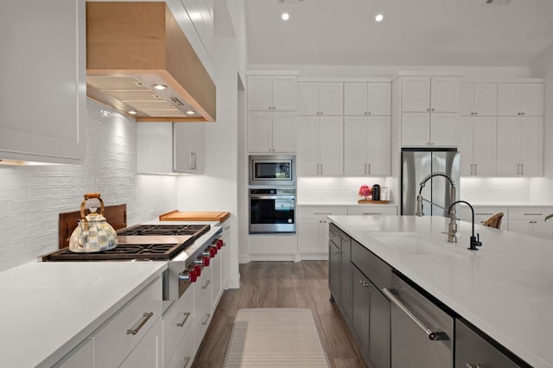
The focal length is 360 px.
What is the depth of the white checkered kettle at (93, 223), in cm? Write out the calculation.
Endpoints: (94, 192), (93, 252)
True size: about 30.4 cm
Size in the image = sqrt((94 - 93)^2 + (252 - 192)^2) = 60 px
Distance = focal length * true size / size in the image = 360 * 30.4 / 60 = 182.4 cm
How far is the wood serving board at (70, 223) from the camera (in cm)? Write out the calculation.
Endpoints: (57, 231), (126, 221)
True size: about 38.3 cm
Size in the image = sqrt((126 - 57)^2 + (231 - 221)^2) = 70 px
Distance = focal length * true size / size in the image = 360 * 38.3 / 70 = 197.0 cm
